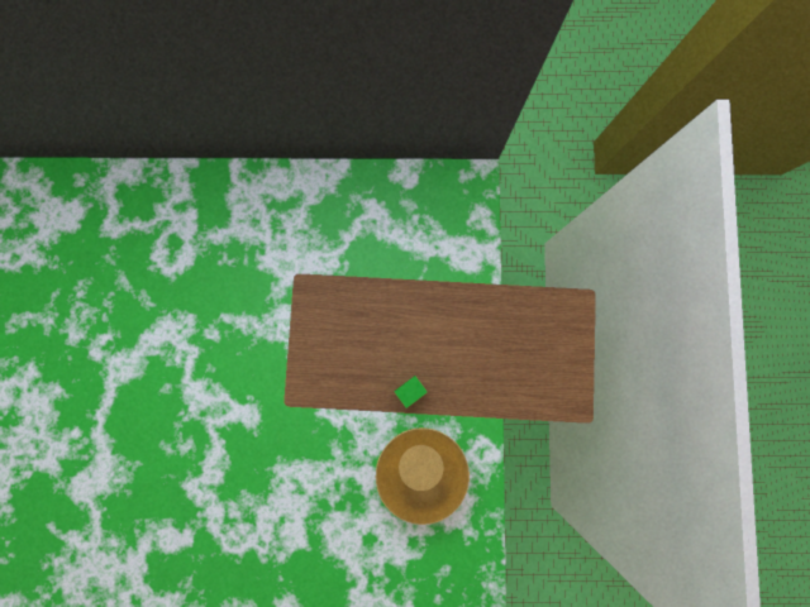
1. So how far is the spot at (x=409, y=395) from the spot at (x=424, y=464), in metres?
approximately 0.150 m
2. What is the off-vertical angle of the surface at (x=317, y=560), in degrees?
approximately 90°
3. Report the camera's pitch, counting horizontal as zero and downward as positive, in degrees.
approximately 84°
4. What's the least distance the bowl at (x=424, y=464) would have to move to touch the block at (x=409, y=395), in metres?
approximately 0.041 m
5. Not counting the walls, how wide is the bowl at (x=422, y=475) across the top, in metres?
approximately 0.171 m
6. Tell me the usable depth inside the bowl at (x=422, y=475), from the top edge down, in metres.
approximately 0.077 m
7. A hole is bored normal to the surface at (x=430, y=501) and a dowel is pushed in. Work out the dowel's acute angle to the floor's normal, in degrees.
approximately 50°
